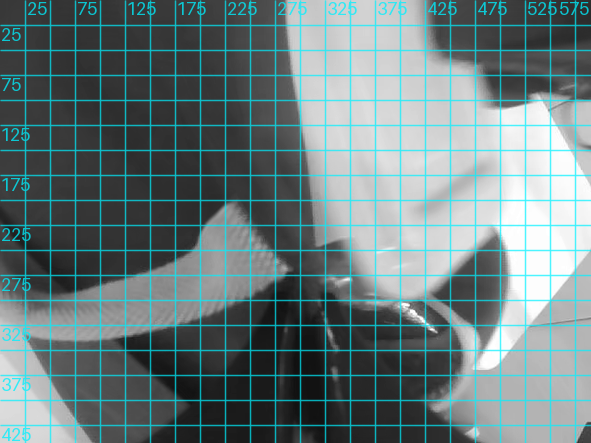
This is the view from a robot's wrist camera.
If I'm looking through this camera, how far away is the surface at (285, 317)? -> 100mm.
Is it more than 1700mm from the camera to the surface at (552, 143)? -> No.
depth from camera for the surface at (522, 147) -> 631mm.
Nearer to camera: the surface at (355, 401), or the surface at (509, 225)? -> The surface at (355, 401).
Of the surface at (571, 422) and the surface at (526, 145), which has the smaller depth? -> The surface at (526, 145).
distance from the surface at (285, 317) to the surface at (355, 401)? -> 32mm.
